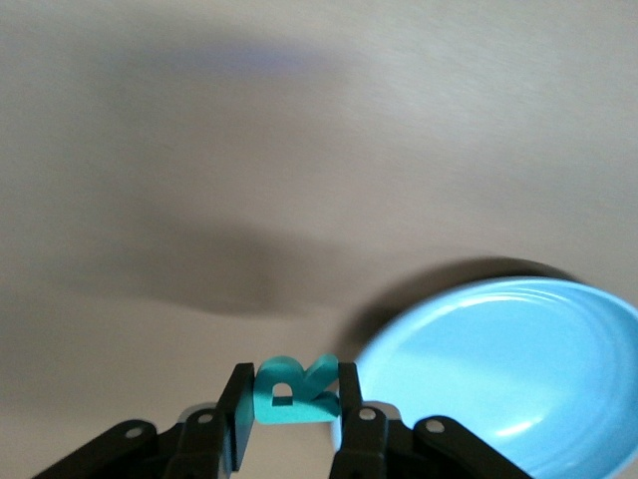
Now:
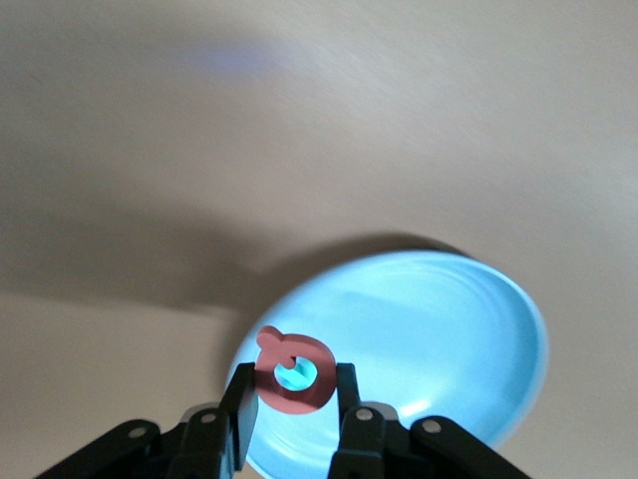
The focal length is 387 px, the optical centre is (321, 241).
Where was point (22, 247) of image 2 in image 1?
[156, 290]
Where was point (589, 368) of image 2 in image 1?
out of view
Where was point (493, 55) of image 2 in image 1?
[591, 73]
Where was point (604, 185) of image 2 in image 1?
out of view
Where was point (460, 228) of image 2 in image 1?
[560, 248]
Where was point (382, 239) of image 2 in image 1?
[477, 264]
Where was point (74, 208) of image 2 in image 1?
[196, 254]
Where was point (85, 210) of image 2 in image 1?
[205, 255]
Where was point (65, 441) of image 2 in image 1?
hidden
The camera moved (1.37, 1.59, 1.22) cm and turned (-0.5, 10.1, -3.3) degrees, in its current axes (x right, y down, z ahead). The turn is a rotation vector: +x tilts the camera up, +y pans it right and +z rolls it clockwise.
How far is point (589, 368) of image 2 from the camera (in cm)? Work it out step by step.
Match in image 1: out of view, so can't triangulate
Depth by eye ≈ 28.6 cm
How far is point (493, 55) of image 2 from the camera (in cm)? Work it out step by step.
Match in image 1: (591, 73)
Lens distortion: small
Without the rotation = (591, 73) rotated by (0.5, -10.1, 3.3) degrees = (509, 98)
Disparity in y = 98 − 55 = 43 px
Pixels from centre = 98 − 241 = -143 px
Depth = (focal length × move down − pixels from centre × move ahead) / disparity = (387 × 1.59 − (-143) × 1.22) / 43 = (615.33 − (-174.46)) / 43 = 789.79 / 43 = 18.4 cm
